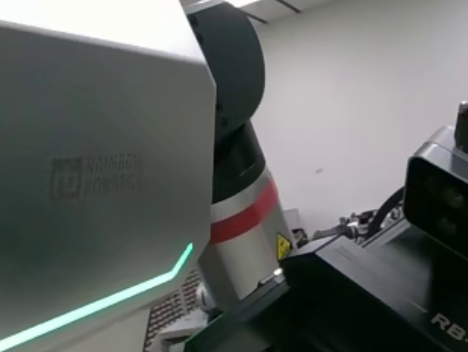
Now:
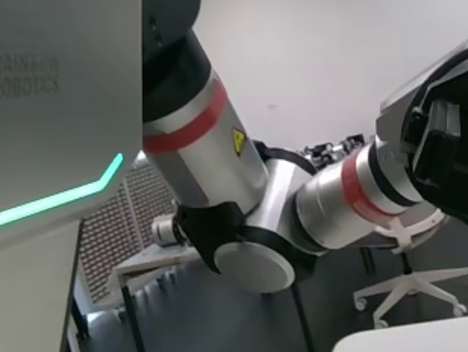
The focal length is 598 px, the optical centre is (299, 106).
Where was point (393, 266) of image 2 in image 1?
hidden
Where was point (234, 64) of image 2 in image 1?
[282, 128]
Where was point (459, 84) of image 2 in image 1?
moved
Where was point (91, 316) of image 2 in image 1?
out of view
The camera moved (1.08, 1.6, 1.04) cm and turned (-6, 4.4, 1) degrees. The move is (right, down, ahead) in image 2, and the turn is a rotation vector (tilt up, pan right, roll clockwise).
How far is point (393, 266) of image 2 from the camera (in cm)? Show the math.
Same point in image 1: hidden, so can't triangulate
Estimated depth ~ 381.7 cm
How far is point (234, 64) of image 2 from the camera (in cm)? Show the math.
Same point in image 1: (282, 128)
Lens distortion: small
Without the rotation = (282, 128) rotated by (6, -4.4, -1) degrees = (236, 66)
Shift in x = 236 - 234 = 2 px, too small to triangulate
Estimated depth ~ 593.0 cm
